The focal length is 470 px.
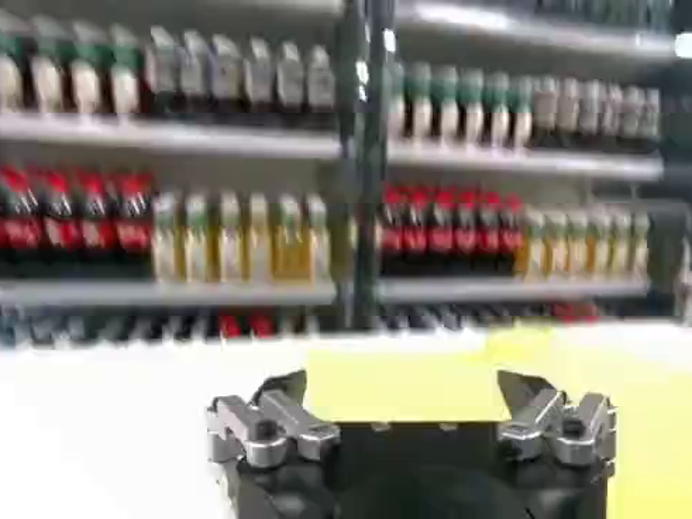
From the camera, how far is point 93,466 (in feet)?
1.123

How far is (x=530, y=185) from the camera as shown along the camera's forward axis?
4.108ft

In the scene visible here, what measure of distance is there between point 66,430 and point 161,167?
753 millimetres

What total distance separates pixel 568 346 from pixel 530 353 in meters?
0.069

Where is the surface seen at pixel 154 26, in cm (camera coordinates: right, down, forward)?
(-40.7, -49.8, 102.4)

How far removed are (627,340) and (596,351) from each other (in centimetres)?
8.0

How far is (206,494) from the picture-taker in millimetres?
321

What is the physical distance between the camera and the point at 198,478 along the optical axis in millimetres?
334

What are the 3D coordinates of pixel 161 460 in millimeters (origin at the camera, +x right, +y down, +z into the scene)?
(-136, 149, 351)

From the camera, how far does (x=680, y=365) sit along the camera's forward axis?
52.9 centimetres

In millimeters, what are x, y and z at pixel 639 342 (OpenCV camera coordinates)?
(391, 110, 590)

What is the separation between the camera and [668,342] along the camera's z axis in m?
0.595

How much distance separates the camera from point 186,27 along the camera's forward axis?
1027mm

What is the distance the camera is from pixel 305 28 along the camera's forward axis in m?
1.074

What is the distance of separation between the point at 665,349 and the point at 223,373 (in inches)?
21.67

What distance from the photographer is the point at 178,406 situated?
1.355ft

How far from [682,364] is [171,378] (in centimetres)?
58.4
